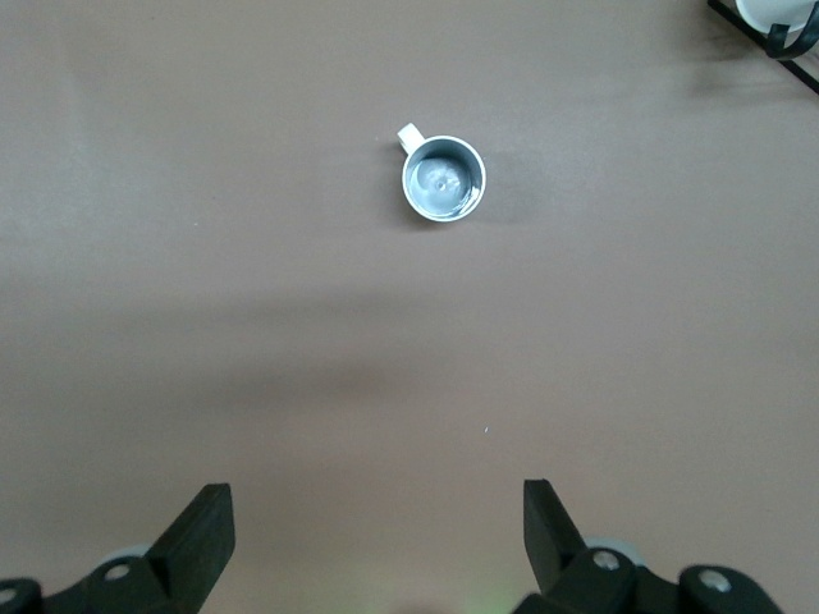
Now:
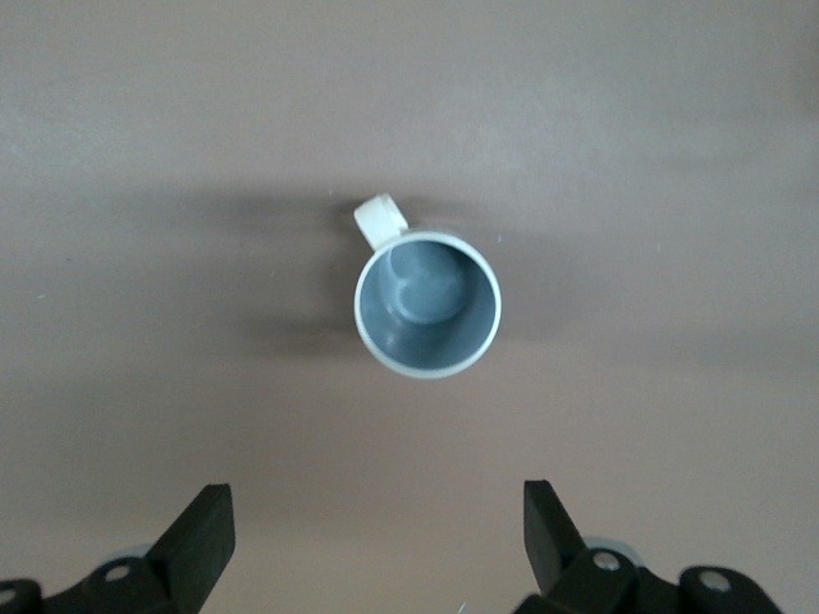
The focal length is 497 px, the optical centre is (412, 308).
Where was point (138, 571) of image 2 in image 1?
on the gripper
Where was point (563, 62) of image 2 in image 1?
[511, 47]
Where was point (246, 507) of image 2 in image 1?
[329, 361]
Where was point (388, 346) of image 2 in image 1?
[422, 213]
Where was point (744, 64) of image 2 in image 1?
[618, 39]
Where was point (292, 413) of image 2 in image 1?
[359, 288]
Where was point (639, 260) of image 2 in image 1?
[573, 164]
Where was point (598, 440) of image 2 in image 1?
[563, 289]
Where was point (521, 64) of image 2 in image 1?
[486, 51]
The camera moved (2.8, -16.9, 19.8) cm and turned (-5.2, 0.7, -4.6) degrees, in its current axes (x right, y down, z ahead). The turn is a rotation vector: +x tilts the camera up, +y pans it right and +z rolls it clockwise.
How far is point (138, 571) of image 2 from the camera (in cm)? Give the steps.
Match in image 1: it moves with the camera, so can't triangulate
Estimated depth ≈ 10.4 cm
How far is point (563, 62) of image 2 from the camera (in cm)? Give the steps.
Match in image 1: (511, 47)
Lens distortion: small
With the camera's turn undone = (511, 47) rotated by (5.2, -0.7, 4.6) degrees = (533, -4)
Parallax in y = -4 - 62 = -66 px
Pixels from centre = -4 - 308 = -312 px
Depth = (focal length · move down - pixels from centre · move ahead) / parallax = (497 · (-16.9) - (-312) · 19.8) / (-66) = (-8399.3 - (-6177.6)) / (-66) = -2221.7 / (-66) = 33.7 cm
